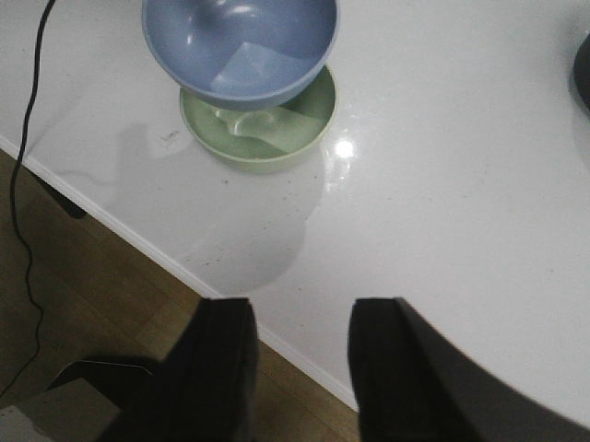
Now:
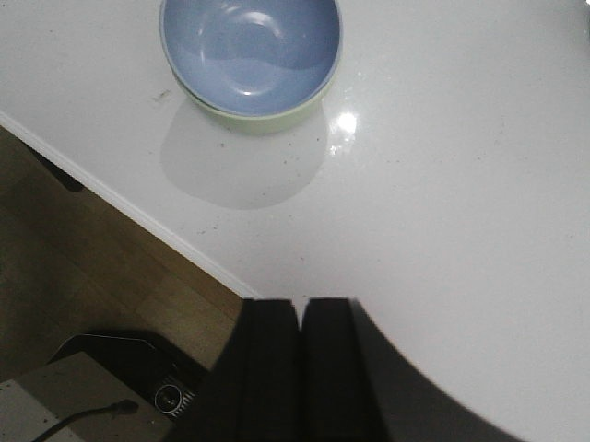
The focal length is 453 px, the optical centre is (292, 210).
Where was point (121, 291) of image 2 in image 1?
[120, 317]
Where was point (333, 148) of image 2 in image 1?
[329, 186]
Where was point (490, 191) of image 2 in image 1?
[476, 226]
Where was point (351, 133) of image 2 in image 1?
[346, 172]
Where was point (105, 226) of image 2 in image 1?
[106, 252]
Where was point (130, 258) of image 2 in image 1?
[130, 284]
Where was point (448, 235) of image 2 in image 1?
[437, 268]
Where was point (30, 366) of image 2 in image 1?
[29, 393]
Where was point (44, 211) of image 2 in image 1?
[47, 237]
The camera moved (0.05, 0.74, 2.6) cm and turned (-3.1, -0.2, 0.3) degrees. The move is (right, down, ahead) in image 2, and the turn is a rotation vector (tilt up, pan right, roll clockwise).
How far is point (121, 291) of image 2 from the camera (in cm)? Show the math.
In image 1: (120, 317)
Lens distortion: small
Without the rotation = (120, 317) rotated by (3.1, 0.2, -0.3) degrees = (124, 292)
Shift in x = 124 − 121 = 3 px, too small to triangulate
Depth ≈ 111.6 cm
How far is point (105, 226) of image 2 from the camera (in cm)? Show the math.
In image 1: (106, 252)
Lens distortion: small
Without the rotation = (106, 252) rotated by (3.1, 0.2, -0.3) degrees = (109, 228)
Shift in x = 109 − 105 = 4 px, too small to triangulate
Depth ≈ 117.7 cm
